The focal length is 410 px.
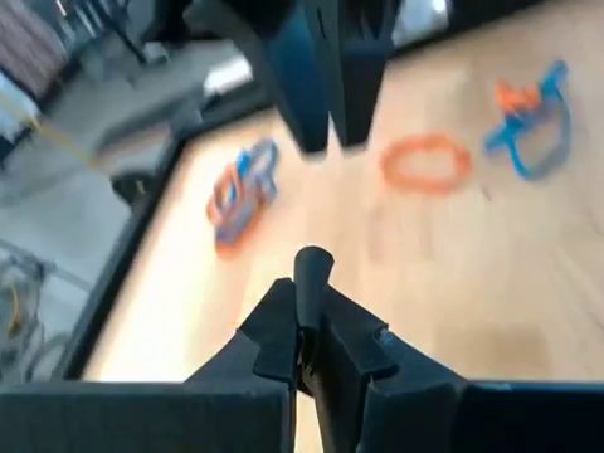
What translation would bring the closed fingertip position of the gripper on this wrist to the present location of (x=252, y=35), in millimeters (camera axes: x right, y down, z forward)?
(-20, -95, 49)

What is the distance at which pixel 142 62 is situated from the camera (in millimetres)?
3875

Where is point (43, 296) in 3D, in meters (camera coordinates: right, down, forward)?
(-1.514, 0.409, 2.247)

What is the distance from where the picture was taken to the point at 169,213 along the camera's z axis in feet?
1.452

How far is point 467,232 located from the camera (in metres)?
0.254

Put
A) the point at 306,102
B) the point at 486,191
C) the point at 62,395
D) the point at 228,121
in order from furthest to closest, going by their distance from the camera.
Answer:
the point at 228,121, the point at 486,191, the point at 306,102, the point at 62,395

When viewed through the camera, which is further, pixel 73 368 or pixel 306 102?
pixel 73 368

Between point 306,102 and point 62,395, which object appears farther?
point 306,102

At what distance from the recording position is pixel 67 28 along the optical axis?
3651 mm

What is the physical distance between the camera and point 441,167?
0.967ft

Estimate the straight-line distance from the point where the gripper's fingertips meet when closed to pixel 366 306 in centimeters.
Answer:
15.4

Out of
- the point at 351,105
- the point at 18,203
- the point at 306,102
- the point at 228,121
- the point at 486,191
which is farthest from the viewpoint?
the point at 18,203

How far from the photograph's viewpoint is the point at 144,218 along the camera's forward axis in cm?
44.0

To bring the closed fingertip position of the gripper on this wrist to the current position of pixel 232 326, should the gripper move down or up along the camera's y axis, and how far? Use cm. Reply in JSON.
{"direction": "down", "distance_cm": 5.4}

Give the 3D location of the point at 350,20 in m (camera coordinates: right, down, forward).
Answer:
(0.016, -0.071, 0.142)

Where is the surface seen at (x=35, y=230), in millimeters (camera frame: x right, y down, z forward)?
(-2032, 33, 2929)

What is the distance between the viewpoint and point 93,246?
2.343 meters

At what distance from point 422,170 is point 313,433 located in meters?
0.190

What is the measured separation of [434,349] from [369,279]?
61 millimetres

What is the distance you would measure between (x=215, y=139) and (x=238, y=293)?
0.245m

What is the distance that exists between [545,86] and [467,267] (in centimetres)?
14.0

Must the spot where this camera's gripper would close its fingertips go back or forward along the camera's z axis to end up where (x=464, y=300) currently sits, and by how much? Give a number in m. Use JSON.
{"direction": "forward", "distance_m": 0.120}

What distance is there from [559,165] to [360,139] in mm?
160

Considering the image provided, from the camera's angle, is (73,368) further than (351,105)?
Yes

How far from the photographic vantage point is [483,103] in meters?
0.313

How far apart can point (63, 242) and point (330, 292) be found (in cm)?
295.7

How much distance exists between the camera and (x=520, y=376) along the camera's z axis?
0.641ft
